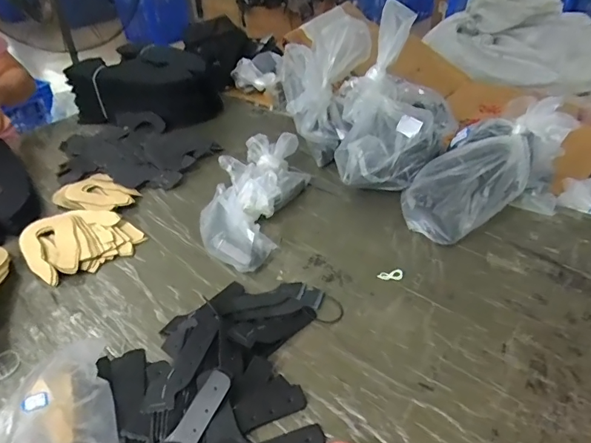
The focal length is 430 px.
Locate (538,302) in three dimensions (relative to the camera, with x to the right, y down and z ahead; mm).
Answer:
(309, 103, 548)

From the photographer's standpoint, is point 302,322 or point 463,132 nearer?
point 302,322

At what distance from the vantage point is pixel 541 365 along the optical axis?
0.470 m

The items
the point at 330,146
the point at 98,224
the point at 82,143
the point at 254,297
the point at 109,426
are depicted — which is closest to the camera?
the point at 109,426

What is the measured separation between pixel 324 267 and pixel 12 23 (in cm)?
216.1

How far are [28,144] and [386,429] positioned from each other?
0.942 m

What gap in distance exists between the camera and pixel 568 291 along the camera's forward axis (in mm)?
556

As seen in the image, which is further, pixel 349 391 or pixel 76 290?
pixel 76 290

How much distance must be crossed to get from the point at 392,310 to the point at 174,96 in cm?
64.7

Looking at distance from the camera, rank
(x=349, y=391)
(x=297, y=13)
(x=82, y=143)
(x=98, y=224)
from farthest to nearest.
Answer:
1. (x=297, y=13)
2. (x=82, y=143)
3. (x=98, y=224)
4. (x=349, y=391)

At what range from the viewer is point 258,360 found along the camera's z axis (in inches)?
18.89

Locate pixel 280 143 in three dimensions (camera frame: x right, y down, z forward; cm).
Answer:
(-2.9, -14.4, 79.8)

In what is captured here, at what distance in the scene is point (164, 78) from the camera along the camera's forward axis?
1.041 m

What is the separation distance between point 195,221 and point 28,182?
33.7cm

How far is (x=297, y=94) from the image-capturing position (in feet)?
2.452

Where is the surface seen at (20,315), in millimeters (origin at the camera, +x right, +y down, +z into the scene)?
(-379, 129, 595)

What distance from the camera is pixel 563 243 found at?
2.021 ft

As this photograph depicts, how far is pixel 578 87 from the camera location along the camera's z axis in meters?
1.096

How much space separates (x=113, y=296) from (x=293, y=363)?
0.282 meters

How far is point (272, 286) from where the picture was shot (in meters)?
0.604

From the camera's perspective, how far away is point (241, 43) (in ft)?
3.967

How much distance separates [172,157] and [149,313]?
38.1 centimetres

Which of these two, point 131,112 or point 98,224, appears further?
point 131,112
